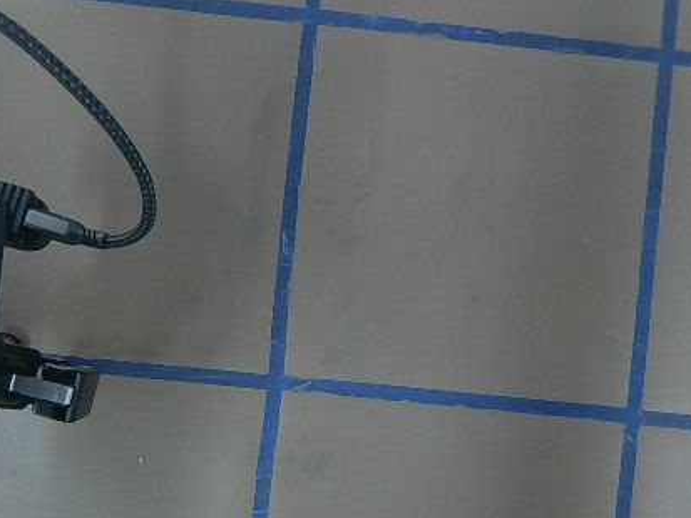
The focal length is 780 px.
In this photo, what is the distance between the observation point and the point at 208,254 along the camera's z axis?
49.7 cm

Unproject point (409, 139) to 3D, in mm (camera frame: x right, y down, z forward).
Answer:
(41, -78, 515)

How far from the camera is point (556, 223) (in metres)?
0.524

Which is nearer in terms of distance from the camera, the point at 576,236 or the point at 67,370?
the point at 67,370

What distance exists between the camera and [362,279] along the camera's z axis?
508 millimetres

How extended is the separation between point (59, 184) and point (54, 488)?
195 mm

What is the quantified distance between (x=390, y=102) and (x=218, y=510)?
28.7cm

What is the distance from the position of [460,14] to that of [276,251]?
0.644 feet

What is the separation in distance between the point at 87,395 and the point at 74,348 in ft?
0.254

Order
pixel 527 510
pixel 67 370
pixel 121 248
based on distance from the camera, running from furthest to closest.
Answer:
1. pixel 527 510
2. pixel 121 248
3. pixel 67 370

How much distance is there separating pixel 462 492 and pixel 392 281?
0.145 meters

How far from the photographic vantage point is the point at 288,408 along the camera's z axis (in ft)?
1.637

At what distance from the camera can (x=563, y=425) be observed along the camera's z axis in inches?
20.42

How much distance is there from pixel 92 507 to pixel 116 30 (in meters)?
0.307

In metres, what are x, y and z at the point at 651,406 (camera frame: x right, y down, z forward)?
(0.201, 0.098, 0.526)

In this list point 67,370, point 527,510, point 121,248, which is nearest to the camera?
point 67,370

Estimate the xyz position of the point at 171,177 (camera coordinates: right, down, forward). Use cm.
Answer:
(-11.2, -5.2, 49.7)

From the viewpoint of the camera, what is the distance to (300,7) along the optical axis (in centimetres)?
51.1

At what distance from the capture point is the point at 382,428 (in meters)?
0.505

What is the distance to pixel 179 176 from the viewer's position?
49.7cm

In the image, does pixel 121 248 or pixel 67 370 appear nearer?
pixel 67 370

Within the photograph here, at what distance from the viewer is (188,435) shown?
491 mm

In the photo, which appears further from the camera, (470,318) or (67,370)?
(470,318)
